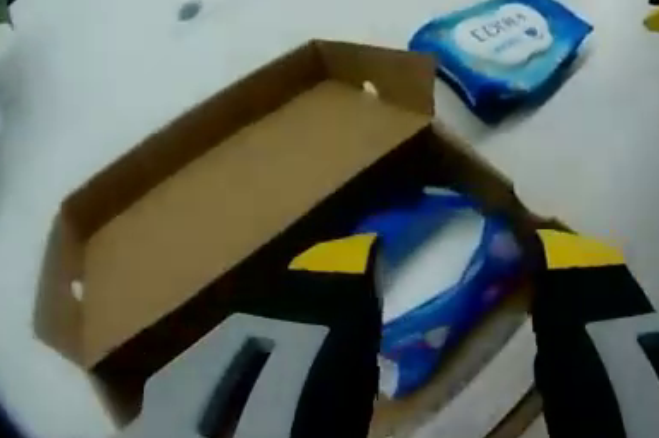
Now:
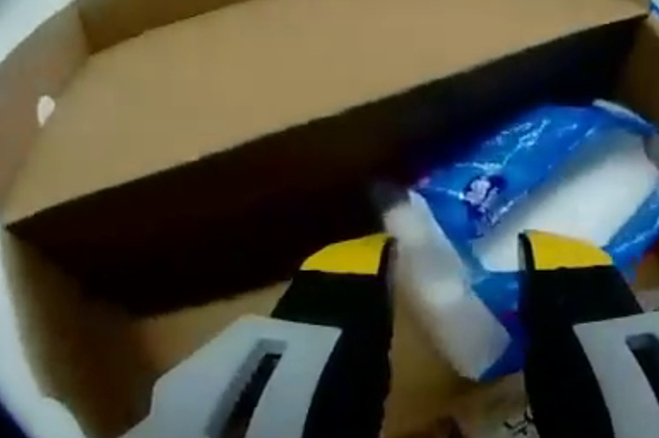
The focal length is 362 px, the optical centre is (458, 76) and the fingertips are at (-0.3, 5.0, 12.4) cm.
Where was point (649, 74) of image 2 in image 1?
[454, 162]
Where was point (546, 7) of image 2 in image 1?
[369, 131]
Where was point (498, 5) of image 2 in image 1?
[338, 135]
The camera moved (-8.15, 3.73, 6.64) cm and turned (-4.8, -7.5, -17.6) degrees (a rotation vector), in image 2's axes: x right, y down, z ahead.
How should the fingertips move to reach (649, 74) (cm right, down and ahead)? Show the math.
Match in image 1: (454, 162)
Lens distortion: too large to triangulate
Depth ≈ 15.9 cm
Right of the camera ≈ 9.3 cm
Down from the camera ≈ -0.1 cm
From the fingertips = (right, down, depth) - fingertips = (9.3, -0.1, 15.9) - (-0.3, 5.0, 12.4) = (9.6, -5.1, 3.5) cm
If I closed now, would that point be between the fingertips? no
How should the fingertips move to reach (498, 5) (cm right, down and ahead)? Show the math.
Match in image 1: (338, 135)
Lens distortion: too large to triangulate
Depth ≈ 16.1 cm
Right of the camera = (x - centre x) · depth / focal length = (498 - 458) · 16.1 / 362 = 1.8 cm
Down from the camera = (y - centre y) · depth / focal length = (5 - 76) · 16.1 / 362 = -3.2 cm
From the fingertips = (right, down, depth) - fingertips = (1.8, -3.2, 16.1) - (-0.3, 5.0, 12.4) = (2.1, -8.2, 3.7) cm
If I closed now, would that point be between the fingertips? no
